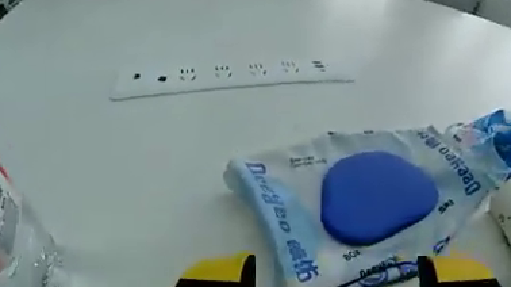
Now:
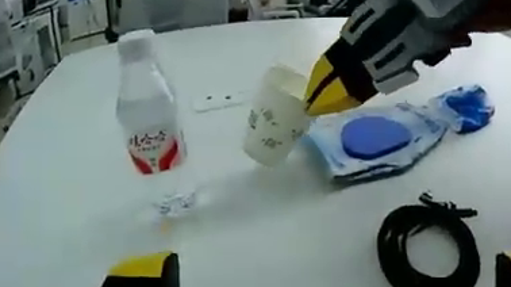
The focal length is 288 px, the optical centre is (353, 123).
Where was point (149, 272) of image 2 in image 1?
on the gripper
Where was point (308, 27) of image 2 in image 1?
out of view
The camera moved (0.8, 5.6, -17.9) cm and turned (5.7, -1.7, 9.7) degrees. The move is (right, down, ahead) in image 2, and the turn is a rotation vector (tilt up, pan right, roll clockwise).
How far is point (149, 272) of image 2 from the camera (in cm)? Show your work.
In image 1: it moves with the camera, so can't triangulate
Depth ≈ 7.2 cm
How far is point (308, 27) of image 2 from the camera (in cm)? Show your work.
In image 1: out of view, so can't triangulate
Depth ≈ 86.5 cm
